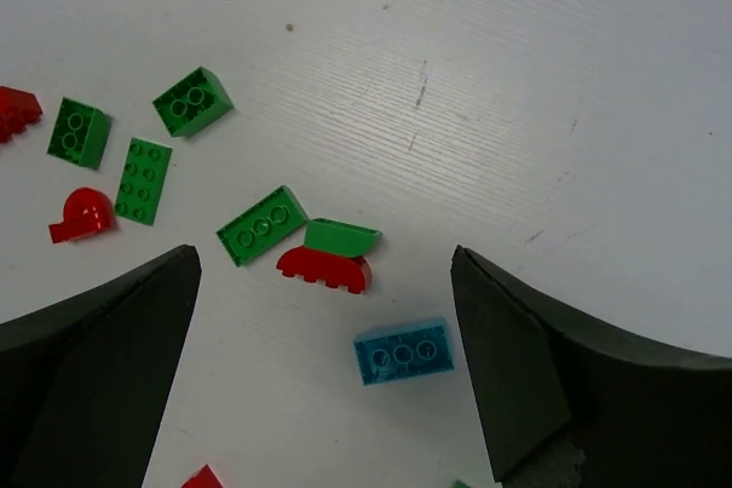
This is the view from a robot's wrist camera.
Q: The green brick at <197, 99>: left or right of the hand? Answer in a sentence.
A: Relative to the gripper, the green brick at <197, 99> is on the left.
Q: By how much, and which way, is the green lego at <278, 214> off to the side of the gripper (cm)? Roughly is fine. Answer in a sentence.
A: Measured left/right from the fingertips, the green lego at <278, 214> sits 4cm to the left.
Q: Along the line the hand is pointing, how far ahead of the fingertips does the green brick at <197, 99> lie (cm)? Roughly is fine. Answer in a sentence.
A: Moving straight along its axis, the tool tip reaches the level of the green brick at <197, 99> after 20cm.
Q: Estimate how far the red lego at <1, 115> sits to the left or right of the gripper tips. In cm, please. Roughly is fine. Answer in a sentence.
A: The arm's lateral step to align the jaws with the red lego at <1, 115> is 27cm to the left.
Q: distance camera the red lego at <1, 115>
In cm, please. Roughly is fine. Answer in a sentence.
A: The camera is separated from the red lego at <1, 115> by 37cm.
